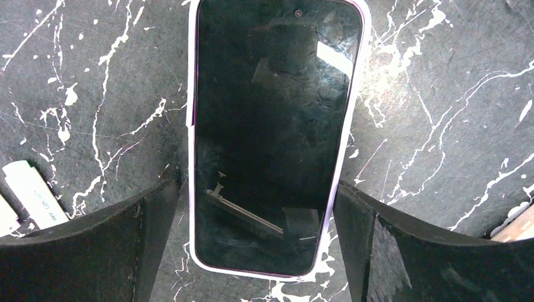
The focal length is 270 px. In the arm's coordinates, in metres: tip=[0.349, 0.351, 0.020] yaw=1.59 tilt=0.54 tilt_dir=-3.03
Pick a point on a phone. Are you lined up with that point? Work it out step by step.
Phone: at (277, 50)
Spot straight below the gripper: (253, 186)
Gap right in the picture ~ 0.012 m
Gap up in the picture ~ 0.070 m
Picture right, in the arm's axes = (cos(yaw), sin(yaw)) = (cos(1.59), sin(1.59)) = (-0.019, 1.000)
Picture up, in the arm's axes = (-sin(yaw), cos(yaw)) = (-1.000, -0.019)
Move = gap right * picture right + gap up * picture up = 0.012 * (-0.019, 1.000) + 0.070 * (-1.000, -0.019) = (-0.070, 0.011) m
Target = tip + move = (0.349, 0.351) + (-0.070, 0.011) = (0.279, 0.362) m
Distance to move = sqrt((-0.070)**2 + 0.011**2) = 0.071 m
Lined up (within 0.02 m)? 0.071 >= 0.02, so no
